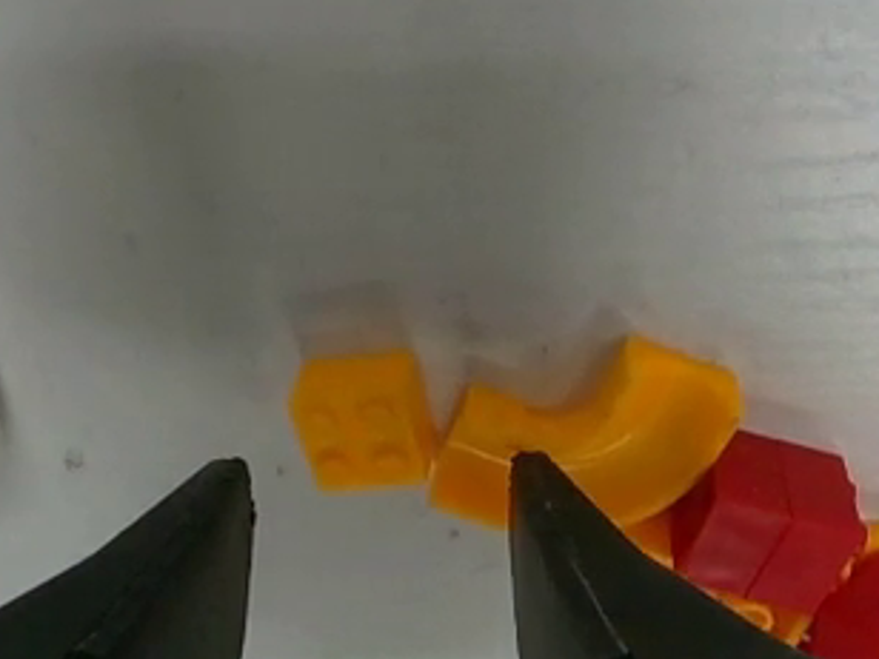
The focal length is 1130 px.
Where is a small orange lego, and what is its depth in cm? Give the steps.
Location: (361, 409)
Edge pixels: (356, 354), (371, 487)
Size in the image = √((371 - 356)² + (487 - 354)²) = 134 px
True size ≈ 1.9 cm
Depth = focal length × true size / size in the image = 1130 × 1.9 / 134 = 16.0 cm
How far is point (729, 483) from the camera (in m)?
0.146
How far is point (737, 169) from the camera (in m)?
0.132
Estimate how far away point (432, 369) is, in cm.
15.5
